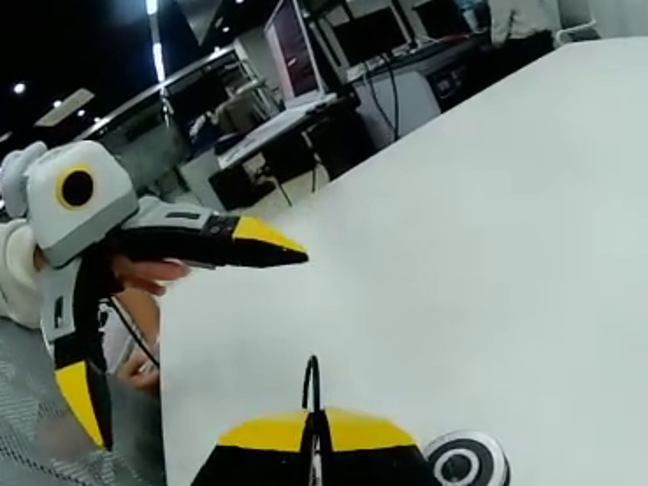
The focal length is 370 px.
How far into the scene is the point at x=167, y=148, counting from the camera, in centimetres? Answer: approx. 388.2 centimetres
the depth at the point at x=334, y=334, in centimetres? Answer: approx. 27.7 centimetres
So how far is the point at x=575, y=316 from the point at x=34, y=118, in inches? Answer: approx. 189.9 inches
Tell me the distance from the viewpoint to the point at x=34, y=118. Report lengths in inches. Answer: approx. 124.6 inches
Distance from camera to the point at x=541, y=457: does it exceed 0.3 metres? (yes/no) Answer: no
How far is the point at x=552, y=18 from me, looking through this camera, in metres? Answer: approx. 1.400 metres
